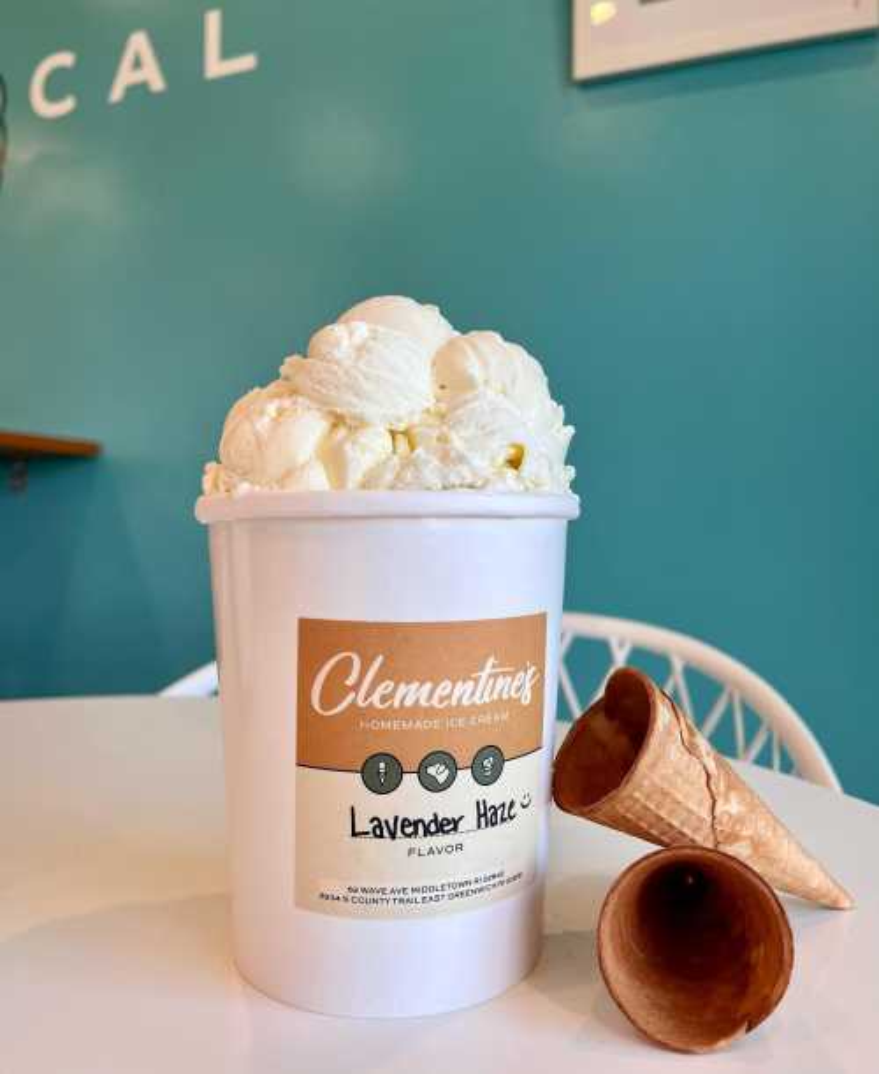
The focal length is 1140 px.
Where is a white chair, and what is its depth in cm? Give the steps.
Position in the image: (677, 660)
Endpoints: (171, 686), (804, 723)
Apparent size = √((804 − 171)² + (723 − 686)²) = 634 px
Real size ≈ 47.0 cm
Distance = focal length × real size / apparent size = 1140 × 47.0 / 634 = 84.5 cm
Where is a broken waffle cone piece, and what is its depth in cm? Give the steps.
Position in the image: (675, 788)
Endpoints: (577, 721), (851, 904)
Apparent size = √((851 − 577)² + (904 − 721)²) = 329 px
Real size ≈ 12.0 cm
Distance = focal length × real size / apparent size = 1140 × 12.0 / 329 = 41.6 cm
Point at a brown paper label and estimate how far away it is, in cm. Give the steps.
Position in the image: (419, 765)
Endpoints: (384, 916), (450, 624)
Apparent size = √((450 − 384)² + (916 − 624)²) = 299 px
Real size ≈ 9.6 cm
Distance = focal length × real size / apparent size = 1140 × 9.6 / 299 = 36.6 cm
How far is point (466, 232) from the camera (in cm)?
120.7
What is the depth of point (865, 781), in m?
1.05
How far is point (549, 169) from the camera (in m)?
1.16
